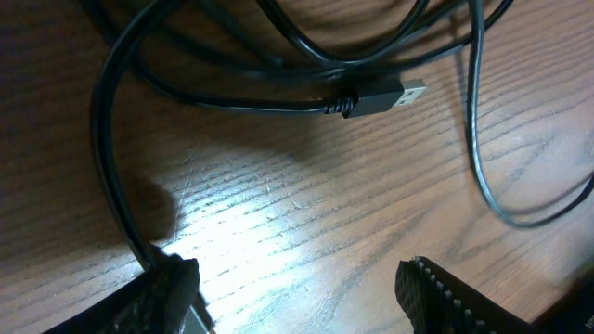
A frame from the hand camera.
**Question:** Quick one: depth of point [139, 236]?
**Answer:** about 100 mm

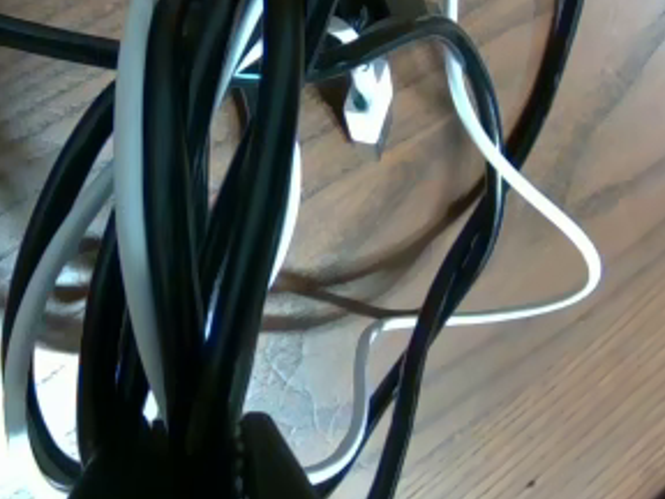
**Question:** Quick one: depth of point [589, 329]?
**Answer:** about 258 mm

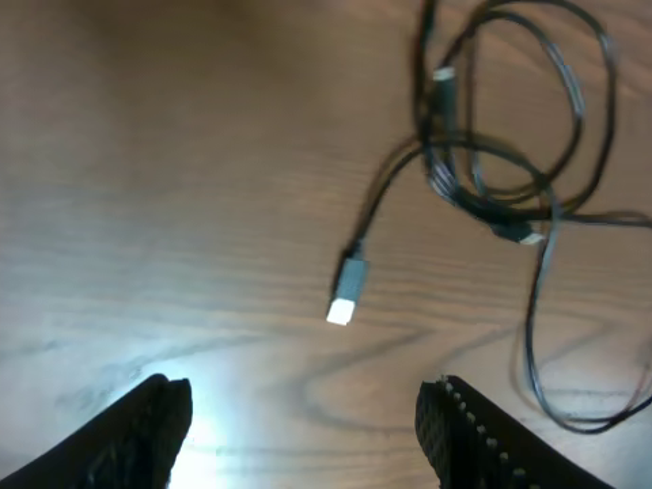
**Question:** Quick one: depth of point [606, 49]?
**Answer:** about 324 mm

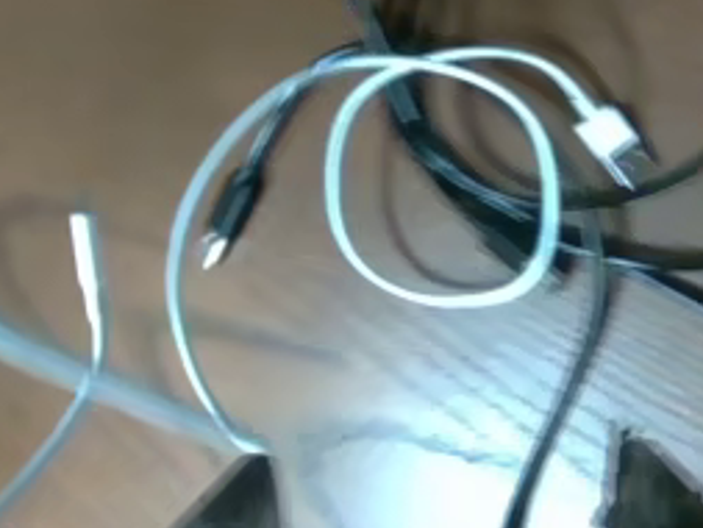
**Question:** Quick one: depth of point [201, 384]?
**Answer:** about 397 mm

